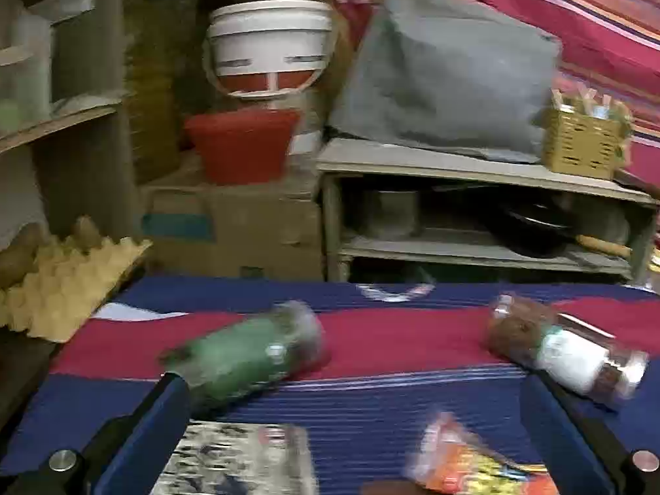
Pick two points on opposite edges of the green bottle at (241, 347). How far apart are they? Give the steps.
Actual span ≈ 5.7 cm
Edges: (231, 324), (261, 390)
Span in pixels = sqrt((261 - 231)^2 + (390 - 324)^2) = 72 px
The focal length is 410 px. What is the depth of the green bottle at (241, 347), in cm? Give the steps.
Distance = focal length * actual span / span in pixels = 410 * 5.7 / 72 = 32.5 cm
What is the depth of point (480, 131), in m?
0.78
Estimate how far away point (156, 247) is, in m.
0.72
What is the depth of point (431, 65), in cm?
74.1
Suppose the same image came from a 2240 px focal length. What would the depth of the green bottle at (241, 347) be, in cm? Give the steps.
Distance = focal length * actual span / span in pixels = 2240 * 5.7 / 72 = 177.3 cm
